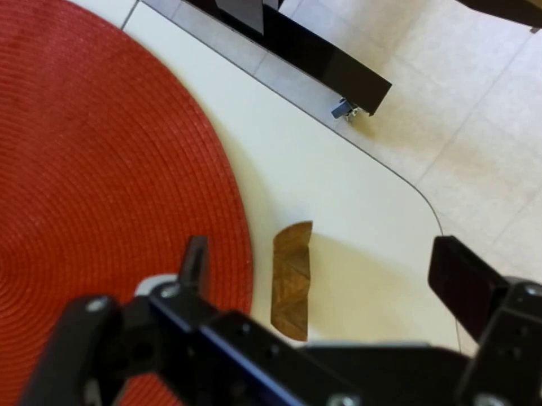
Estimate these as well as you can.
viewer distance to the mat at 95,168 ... 26.7 cm
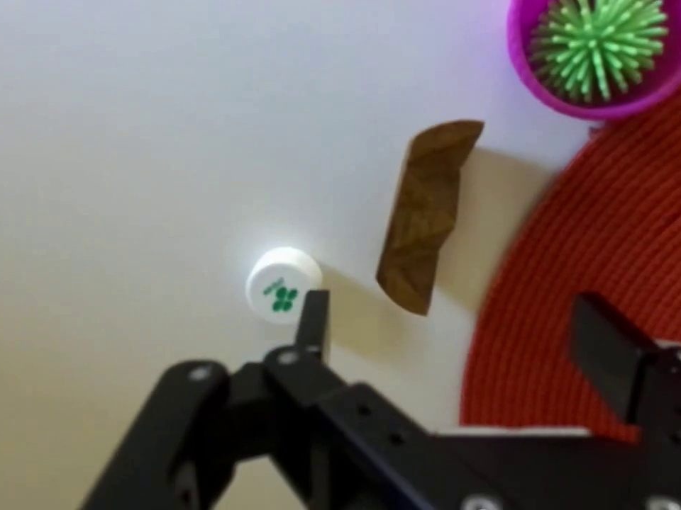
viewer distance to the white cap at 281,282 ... 20.9 cm
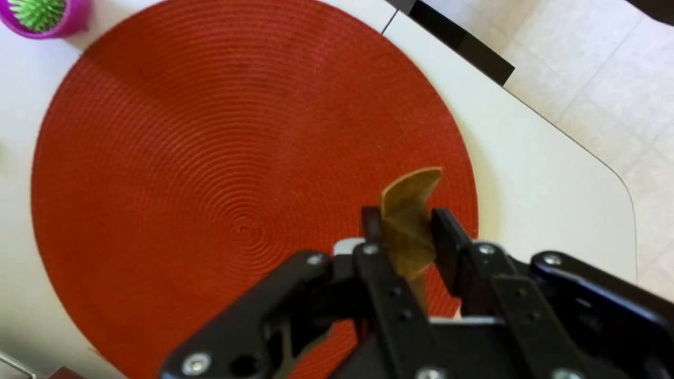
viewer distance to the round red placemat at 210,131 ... 31.0 cm
